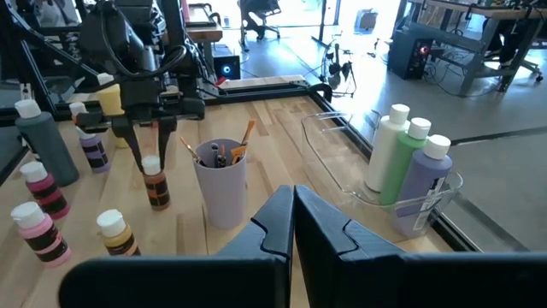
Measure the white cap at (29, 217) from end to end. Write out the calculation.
True size: about 3.3 cm
Endpoints: (20, 204), (35, 226)
Size in the image = sqrt((35 - 20)^2 + (226 - 204)^2) = 27 px
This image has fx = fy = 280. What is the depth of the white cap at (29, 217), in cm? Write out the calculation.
Depth = focal length * true size / size in the image = 280 * 3.3 / 27 = 34.2 cm
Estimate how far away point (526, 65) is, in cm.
320.7
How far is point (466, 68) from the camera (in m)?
2.818
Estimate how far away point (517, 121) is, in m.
2.451
